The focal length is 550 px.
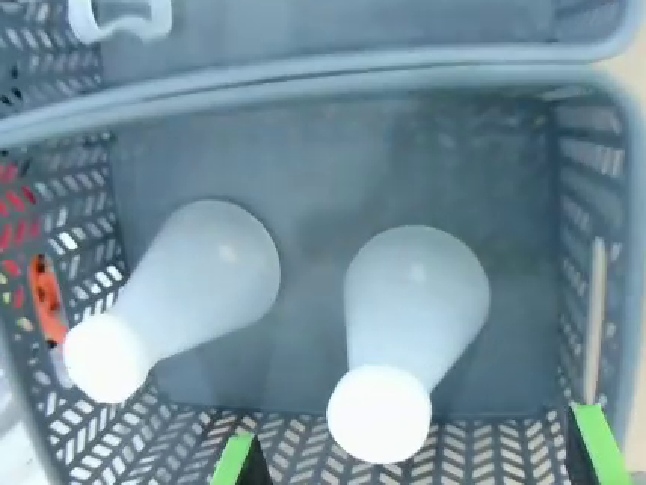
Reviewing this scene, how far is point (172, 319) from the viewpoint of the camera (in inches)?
10.01

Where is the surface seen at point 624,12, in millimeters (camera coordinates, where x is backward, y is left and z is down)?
(-151, -97, -78)

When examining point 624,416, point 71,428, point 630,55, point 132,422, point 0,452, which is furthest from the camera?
point 0,452

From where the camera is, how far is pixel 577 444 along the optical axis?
0.375ft

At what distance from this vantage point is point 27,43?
0.887 feet

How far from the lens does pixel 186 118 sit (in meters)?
0.33

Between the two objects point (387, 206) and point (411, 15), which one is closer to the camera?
point (411, 15)

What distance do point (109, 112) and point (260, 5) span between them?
0.14m

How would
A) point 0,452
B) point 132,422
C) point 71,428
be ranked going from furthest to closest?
1. point 0,452
2. point 132,422
3. point 71,428

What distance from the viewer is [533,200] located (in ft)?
0.95

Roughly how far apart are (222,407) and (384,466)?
5.23 inches

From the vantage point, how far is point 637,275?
6.71 inches

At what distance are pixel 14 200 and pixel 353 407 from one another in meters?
0.22

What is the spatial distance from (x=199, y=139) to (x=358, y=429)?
21.3 cm

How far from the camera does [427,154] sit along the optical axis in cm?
30.1

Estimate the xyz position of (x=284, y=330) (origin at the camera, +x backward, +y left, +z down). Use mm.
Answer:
(-351, 25, 56)

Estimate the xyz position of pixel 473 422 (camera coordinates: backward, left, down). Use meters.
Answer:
(-0.331, -0.096, 0.116)

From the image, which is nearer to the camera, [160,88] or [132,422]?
[160,88]

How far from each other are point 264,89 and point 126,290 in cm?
12.7

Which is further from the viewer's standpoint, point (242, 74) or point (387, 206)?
point (387, 206)

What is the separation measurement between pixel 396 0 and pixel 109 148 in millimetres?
210

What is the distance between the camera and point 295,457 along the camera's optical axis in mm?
320

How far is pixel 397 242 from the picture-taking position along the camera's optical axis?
300mm
